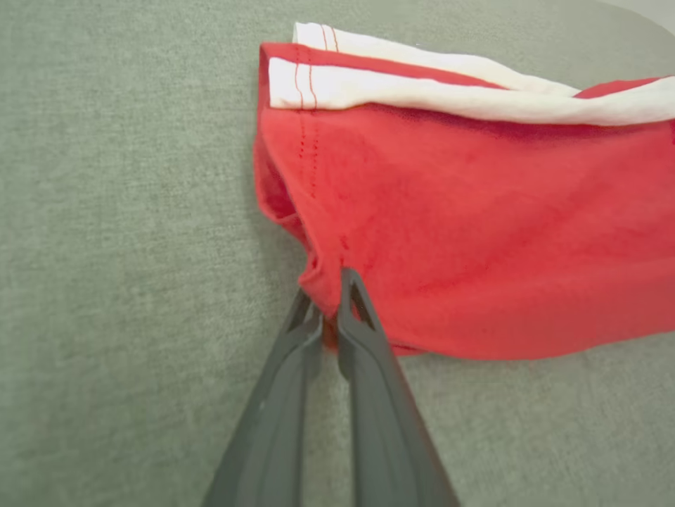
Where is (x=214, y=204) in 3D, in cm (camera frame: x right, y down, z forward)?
(-4.0, -1.6, 11.0)

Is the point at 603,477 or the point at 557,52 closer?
the point at 603,477

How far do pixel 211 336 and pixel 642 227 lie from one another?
0.593ft

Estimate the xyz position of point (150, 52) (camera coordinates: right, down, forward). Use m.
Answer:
(-0.075, -0.080, 0.131)

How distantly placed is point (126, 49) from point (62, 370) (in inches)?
4.72

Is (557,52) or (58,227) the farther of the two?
(557,52)

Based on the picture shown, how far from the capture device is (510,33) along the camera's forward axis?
23.6 centimetres

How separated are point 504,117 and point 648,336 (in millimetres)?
114

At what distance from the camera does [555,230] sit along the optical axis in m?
0.139

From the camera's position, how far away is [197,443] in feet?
0.280

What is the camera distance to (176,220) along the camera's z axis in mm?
104

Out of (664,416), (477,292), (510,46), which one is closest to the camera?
(477,292)

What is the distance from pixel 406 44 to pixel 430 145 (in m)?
0.089

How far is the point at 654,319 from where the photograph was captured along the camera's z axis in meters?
0.138

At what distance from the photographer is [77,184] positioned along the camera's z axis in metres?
0.100

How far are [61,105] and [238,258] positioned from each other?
0.269ft

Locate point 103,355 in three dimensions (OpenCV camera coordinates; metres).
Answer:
(-0.060, 0.026, 0.086)

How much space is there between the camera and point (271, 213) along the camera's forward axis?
0.362 ft

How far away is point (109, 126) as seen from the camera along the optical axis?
0.111 m

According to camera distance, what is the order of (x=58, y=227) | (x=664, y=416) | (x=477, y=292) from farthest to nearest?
(x=664, y=416) > (x=477, y=292) > (x=58, y=227)

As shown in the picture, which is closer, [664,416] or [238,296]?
[238,296]

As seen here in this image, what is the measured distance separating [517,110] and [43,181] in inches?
6.89

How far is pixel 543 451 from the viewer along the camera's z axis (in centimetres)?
11.7
